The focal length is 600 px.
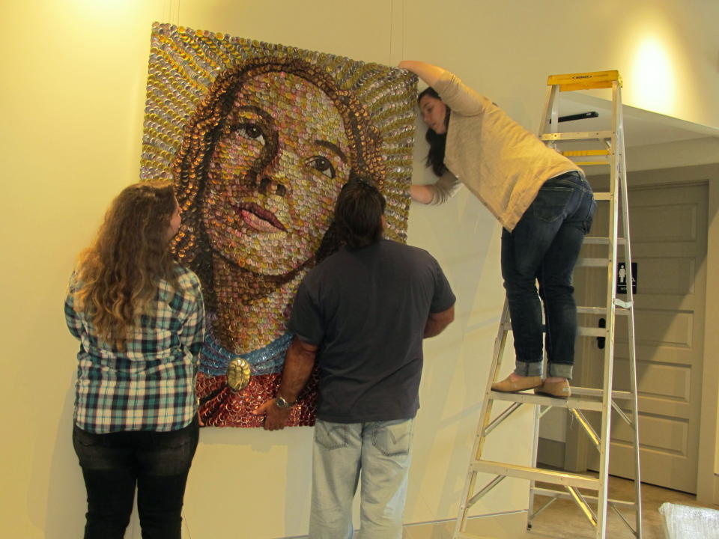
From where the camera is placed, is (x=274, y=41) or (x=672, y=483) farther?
(x=672, y=483)

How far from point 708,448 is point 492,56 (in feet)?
9.44

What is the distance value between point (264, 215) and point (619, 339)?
321cm

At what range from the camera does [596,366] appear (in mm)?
4426

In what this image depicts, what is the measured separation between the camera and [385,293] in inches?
74.8

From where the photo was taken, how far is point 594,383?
4.43 meters

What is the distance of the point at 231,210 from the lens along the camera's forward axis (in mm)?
2129

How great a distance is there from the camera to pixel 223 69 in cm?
212

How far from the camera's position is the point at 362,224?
193cm

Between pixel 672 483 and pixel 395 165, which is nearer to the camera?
pixel 395 165

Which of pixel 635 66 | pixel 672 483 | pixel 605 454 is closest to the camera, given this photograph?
pixel 605 454

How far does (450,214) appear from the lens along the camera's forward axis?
103 inches

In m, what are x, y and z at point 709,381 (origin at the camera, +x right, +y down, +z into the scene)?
(2.24, 0.72, 3.85)

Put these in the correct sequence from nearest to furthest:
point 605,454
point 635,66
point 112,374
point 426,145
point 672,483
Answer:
point 112,374
point 605,454
point 426,145
point 635,66
point 672,483

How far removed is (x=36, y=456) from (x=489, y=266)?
1.90 metres

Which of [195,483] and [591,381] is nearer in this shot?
[195,483]

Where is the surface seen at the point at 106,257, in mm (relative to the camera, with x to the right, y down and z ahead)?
(-671, -33, 1599)

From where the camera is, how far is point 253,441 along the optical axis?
2.21 metres

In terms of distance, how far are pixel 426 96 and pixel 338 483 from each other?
1.53 meters

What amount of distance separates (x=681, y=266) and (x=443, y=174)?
2.45 m

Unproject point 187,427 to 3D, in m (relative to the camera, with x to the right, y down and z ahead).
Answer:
(-0.49, 0.45, 1.71)

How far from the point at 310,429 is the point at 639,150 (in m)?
3.25

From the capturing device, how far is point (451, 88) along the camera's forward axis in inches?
89.1
